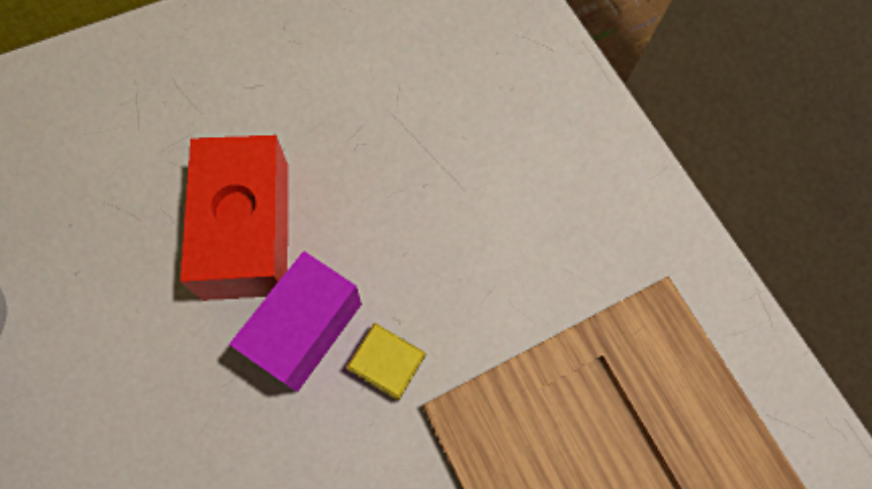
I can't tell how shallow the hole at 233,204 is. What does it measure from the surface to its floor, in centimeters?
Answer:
1 cm.
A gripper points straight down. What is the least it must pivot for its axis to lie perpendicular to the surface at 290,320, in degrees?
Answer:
0 deg.
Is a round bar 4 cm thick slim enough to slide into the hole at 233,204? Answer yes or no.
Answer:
No.
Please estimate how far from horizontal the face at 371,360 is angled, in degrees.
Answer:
0 deg.
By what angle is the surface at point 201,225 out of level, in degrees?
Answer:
1 deg.
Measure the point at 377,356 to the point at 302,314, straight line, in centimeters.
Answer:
5 cm.
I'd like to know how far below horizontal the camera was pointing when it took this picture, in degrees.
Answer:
70 deg.
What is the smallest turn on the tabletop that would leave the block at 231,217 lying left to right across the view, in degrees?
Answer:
86 deg.
